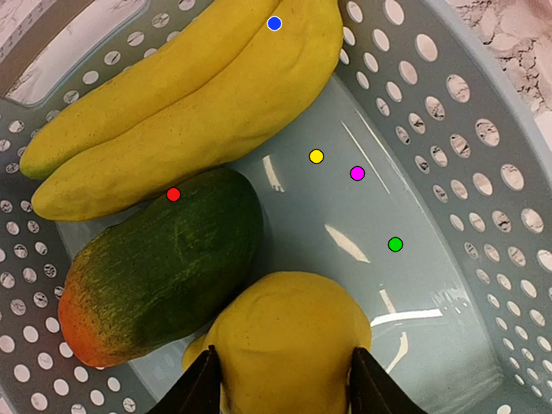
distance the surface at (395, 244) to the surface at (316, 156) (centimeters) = 5.7
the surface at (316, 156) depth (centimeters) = 13.7
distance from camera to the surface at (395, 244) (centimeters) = 13.3
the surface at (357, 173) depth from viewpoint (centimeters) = 13.5
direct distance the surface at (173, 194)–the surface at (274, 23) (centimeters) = 7.5
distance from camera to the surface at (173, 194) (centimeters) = 10.3
